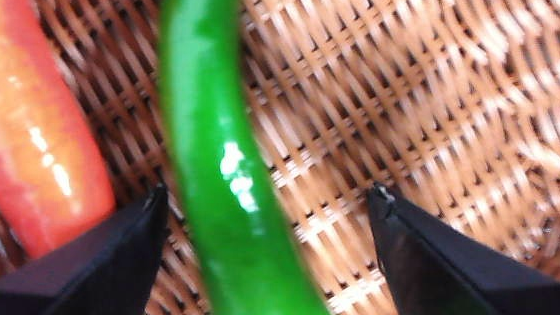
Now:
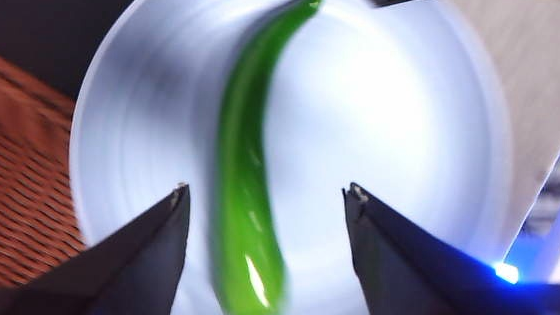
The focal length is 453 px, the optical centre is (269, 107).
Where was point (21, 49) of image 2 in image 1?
out of view
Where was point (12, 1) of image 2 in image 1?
out of view
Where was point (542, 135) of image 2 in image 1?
out of view
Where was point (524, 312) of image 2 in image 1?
on the gripper
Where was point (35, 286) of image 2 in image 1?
on the gripper
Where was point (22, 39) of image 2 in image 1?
out of view
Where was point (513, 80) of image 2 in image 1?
out of view
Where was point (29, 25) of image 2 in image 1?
out of view
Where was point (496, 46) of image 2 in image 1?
out of view
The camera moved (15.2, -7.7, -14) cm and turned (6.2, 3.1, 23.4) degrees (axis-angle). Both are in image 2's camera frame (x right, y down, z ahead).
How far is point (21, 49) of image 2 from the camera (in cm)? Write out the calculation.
Match in image 1: out of view, so can't triangulate
Depth: about 28.1 cm
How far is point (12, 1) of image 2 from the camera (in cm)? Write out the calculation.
Match in image 1: out of view, so can't triangulate
Depth: about 28.5 cm
